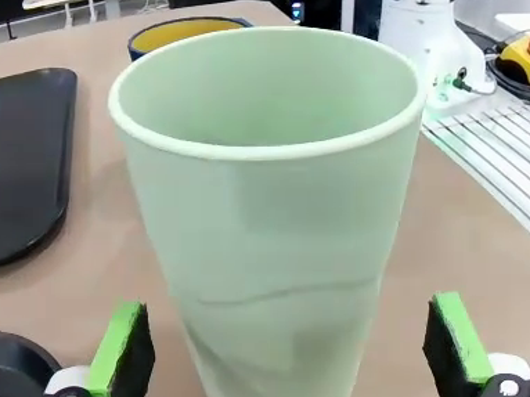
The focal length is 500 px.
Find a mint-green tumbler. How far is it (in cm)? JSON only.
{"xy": [216, 159], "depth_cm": 9.9}
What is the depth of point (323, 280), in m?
0.13
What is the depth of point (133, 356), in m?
0.12
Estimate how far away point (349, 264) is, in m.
0.13
